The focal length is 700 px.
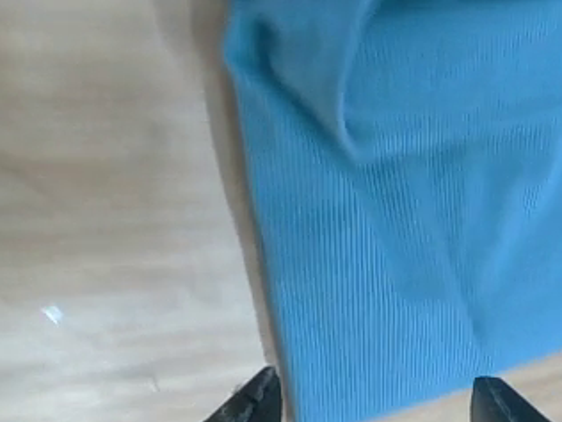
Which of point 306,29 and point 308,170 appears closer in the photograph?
point 306,29

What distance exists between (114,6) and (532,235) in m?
0.153

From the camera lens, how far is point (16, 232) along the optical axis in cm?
20.0

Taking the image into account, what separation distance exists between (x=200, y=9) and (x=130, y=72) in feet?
0.085

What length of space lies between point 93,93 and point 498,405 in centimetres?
13.9

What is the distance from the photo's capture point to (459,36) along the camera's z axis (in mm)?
199

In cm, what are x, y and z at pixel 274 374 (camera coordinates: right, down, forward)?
(-0.1, 3.3, 14.0)

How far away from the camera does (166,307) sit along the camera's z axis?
0.722ft

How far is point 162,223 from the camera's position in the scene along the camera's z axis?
21.4cm

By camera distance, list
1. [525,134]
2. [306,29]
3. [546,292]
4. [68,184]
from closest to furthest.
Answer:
[306,29], [68,184], [525,134], [546,292]

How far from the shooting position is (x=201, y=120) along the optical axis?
21.3cm

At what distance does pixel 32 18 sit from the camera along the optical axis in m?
0.192

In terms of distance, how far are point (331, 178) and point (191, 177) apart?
4.2 cm

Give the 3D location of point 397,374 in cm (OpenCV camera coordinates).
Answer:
(4.0, 5.6, 23.4)

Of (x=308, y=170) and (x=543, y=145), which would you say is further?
(x=543, y=145)

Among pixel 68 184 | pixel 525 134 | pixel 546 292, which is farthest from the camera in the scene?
pixel 546 292

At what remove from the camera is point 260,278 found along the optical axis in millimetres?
230

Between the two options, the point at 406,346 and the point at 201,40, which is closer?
the point at 201,40

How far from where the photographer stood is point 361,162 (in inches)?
7.97

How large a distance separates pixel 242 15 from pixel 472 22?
0.065m

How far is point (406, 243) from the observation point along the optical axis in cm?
22.0

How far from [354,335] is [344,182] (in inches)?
2.07

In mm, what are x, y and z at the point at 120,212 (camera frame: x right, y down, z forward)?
(-45, 1, 209)
